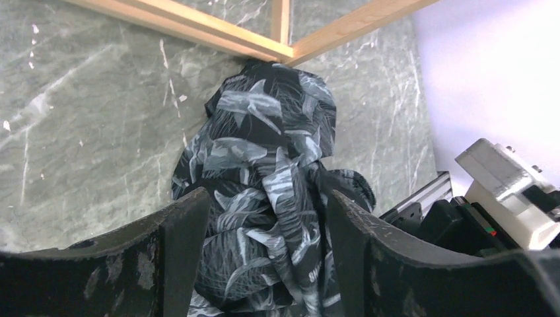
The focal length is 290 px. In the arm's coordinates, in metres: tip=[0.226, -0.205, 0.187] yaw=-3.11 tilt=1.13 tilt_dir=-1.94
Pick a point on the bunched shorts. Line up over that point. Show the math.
Bunched shorts: pixel (264, 132)
Going straight down, the gripper lands at: (159, 190)
Error right in the picture ~ 0.058 m
Error up in the picture ~ 0.053 m
Picture right, in the arm's axes = (cos(yaw), sin(yaw)) = (cos(-3.11), sin(-3.11)) = (-1.000, -0.032)
Picture up, in the arm's axes = (-sin(yaw), cos(yaw)) = (0.032, -1.000)
Move = error right * picture right + error up * picture up = 0.058 * (-1.000, -0.032) + 0.053 * (0.032, -1.000) = (-0.056, -0.055) m
New position = tip + move = (0.226, -0.205) + (-0.056, -0.055) = (0.170, -0.260) m
Length of the move = sqrt((-0.056)**2 + (-0.055)**2) = 0.078 m
Already lined up (within 0.02 m)? 0.078 >= 0.02, so no
